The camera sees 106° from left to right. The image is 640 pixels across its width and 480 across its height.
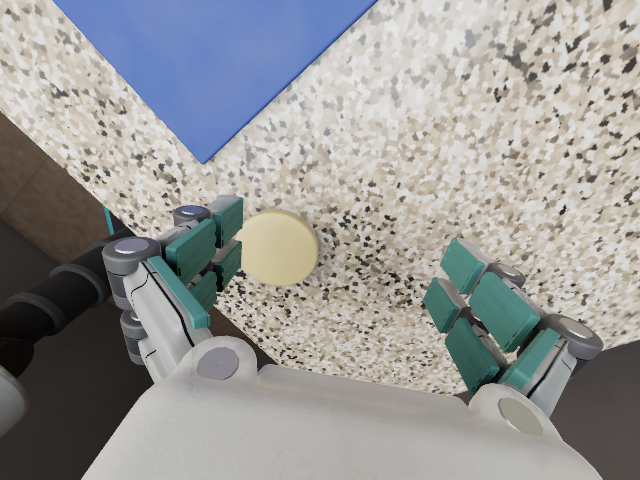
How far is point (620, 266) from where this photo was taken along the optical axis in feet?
0.670

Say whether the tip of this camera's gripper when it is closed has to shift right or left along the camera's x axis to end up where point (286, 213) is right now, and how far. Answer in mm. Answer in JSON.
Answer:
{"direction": "left", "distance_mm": 39}

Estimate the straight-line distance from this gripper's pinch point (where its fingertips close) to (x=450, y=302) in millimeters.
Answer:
66

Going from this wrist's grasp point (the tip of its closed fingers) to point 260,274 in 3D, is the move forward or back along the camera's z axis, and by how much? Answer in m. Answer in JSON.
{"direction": "forward", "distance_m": 0.068}

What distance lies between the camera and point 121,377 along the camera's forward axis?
132.5 centimetres

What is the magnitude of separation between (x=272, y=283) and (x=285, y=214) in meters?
0.068

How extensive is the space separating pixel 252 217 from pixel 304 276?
0.067 meters

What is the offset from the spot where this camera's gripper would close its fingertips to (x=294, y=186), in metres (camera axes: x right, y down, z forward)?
(-0.032, -0.050, 0.043)

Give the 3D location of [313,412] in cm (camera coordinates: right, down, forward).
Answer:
(-0.1, 3.0, 4.2)

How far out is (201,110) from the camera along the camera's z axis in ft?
0.549

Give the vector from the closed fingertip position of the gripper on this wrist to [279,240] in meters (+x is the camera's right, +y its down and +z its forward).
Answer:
(-0.046, -0.007, 0.051)

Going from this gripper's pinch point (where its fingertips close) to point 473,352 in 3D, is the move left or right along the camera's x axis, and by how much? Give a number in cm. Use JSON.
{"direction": "right", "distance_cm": 5.5}

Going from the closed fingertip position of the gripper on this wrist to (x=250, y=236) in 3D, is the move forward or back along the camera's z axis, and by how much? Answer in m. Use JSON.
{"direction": "forward", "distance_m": 0.051}

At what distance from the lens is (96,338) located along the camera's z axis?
4.327 ft

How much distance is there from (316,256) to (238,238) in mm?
66

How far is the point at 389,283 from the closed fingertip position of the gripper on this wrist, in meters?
0.101

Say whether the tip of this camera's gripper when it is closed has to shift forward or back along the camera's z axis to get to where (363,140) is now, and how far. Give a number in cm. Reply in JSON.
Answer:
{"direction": "forward", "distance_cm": 2.5}

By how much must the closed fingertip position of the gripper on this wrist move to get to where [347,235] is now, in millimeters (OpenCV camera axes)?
(11, -12, 59)

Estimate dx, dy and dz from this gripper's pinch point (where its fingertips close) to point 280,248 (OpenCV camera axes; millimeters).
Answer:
(-45, -1, 54)

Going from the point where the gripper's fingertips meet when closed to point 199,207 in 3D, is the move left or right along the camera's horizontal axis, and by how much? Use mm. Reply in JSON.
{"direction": "left", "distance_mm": 67}
